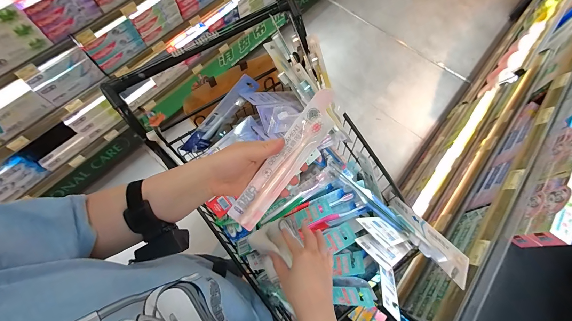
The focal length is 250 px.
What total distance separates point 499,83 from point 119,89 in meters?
1.711

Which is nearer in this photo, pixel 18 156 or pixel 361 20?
pixel 18 156

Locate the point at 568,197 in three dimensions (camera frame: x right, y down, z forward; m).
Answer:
(0.546, 0.072, 0.489)

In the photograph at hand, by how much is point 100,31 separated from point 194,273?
1.222 metres

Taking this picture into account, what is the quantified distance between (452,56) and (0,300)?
2.683 meters

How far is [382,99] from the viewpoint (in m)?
1.927

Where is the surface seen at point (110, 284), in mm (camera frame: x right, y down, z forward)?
(-175, 123, 252)

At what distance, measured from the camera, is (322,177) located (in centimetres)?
60.0

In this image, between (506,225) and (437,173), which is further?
(437,173)

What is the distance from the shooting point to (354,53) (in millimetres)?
2087

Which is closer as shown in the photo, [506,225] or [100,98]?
[506,225]

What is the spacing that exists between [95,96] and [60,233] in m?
1.246

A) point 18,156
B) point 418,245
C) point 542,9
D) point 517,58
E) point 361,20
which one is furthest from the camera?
point 361,20

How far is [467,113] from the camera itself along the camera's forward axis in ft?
4.733

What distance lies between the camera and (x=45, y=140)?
1.217 meters

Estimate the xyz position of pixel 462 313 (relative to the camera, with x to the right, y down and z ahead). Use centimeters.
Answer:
(35.1, 30.5, 50.5)

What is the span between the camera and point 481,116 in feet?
4.062

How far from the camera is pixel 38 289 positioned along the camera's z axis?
20.9 centimetres

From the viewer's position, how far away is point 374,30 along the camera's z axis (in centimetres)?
220.5

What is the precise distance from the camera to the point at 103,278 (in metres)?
0.254

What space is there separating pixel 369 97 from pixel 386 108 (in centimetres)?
14.6

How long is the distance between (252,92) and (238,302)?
0.448 metres

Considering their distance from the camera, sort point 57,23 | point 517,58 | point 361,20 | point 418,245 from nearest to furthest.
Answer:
point 418,245 → point 57,23 → point 517,58 → point 361,20
